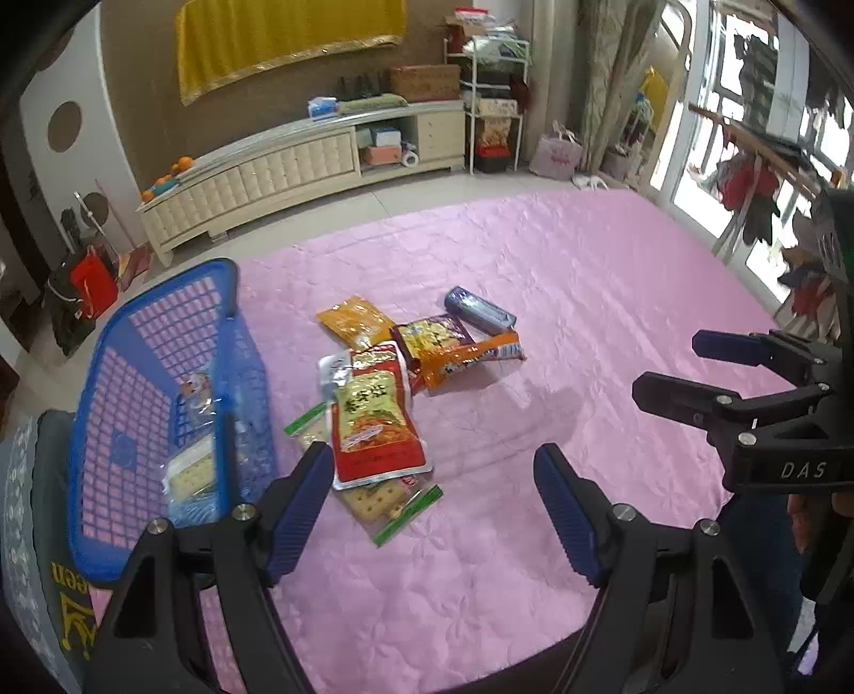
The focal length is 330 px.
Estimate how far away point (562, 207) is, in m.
0.511
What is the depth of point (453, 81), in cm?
119.6
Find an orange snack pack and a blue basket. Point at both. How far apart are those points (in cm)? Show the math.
Orange snack pack: pixel (443, 362), depth ≈ 29.0 cm
Blue basket: pixel (182, 329), depth ≈ 25.8 cm
Difference across the image ≈ 26.4 cm
Depth difference = 29.0 − 25.8 = 3.2 cm
Straight-line distance = √(difference across the image² + depth difference²) = √(26.4² + 3.2²) = 26.6 cm
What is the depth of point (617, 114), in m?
1.358
